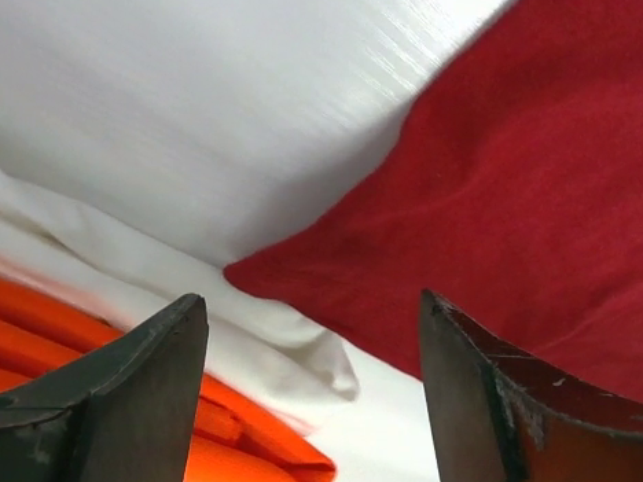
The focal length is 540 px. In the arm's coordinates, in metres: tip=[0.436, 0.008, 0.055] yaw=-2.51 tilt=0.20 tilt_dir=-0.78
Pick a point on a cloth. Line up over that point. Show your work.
Cloth: pixel (554, 183)
Going straight down, the gripper lands at: (314, 231)
Gap right in the picture ≈ 0.074 m
Gap up in the picture ≈ 0.018 m
Picture right, in the arm's axes = (cos(yaw), sin(yaw)) = (cos(-2.51), sin(-2.51)) = (-0.807, -0.590)
Picture up, in the arm's axes = (-sin(yaw), cos(yaw)) = (0.590, -0.807)
Move = gap right × picture right + gap up × picture up = 0.074 × (-0.807, -0.590) + 0.018 × (0.590, -0.807) = (-0.049, -0.058) m
New position = tip + move = (0.436, 0.008) + (-0.049, -0.058) = (0.387, -0.050) m
Distance to move = √((-0.049)² + (-0.058)²) = 0.076 m
Lined up before moving (within 0.02 m)? 0.076 ≥ 0.02, so no
